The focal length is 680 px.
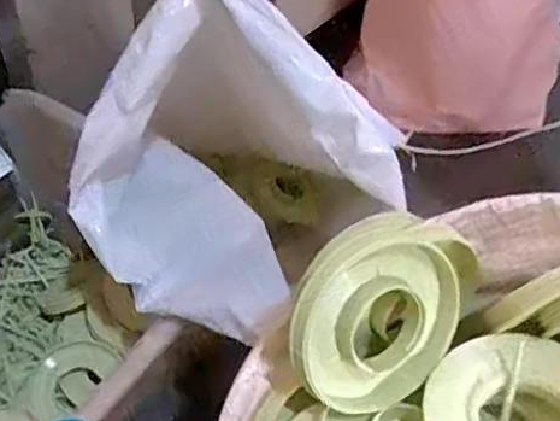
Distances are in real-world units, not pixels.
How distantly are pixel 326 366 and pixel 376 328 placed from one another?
0.188 ft

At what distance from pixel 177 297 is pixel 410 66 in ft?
2.97

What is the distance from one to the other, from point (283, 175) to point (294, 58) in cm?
50.1

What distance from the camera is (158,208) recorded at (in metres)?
0.84

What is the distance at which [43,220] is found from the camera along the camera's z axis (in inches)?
40.98

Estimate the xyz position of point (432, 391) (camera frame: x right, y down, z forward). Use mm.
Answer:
(109, 129, 488)

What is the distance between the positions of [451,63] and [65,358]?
0.97 metres

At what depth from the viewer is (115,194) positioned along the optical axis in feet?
2.77

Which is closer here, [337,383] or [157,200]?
[337,383]

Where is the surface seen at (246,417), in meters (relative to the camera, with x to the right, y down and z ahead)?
(-0.024, 0.150, 0.485)

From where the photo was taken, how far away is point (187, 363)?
35.02 inches

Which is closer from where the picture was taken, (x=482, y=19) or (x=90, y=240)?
(x=90, y=240)

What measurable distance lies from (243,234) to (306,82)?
23.7cm

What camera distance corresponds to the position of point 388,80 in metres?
1.50

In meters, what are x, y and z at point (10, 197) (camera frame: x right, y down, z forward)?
(-0.410, -0.020, 1.005)

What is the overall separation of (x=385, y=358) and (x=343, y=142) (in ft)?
0.74

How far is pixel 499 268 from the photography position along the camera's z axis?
54.9cm

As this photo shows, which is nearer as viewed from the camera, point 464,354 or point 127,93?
point 464,354

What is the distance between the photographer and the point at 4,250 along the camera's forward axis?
1016mm

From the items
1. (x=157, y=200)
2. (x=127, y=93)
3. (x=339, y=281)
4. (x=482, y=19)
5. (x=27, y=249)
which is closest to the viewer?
(x=339, y=281)

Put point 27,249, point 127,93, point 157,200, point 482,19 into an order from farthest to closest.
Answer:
point 482,19 → point 27,249 → point 157,200 → point 127,93

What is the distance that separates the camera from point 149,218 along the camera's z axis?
834 mm

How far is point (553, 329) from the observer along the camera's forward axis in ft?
1.58
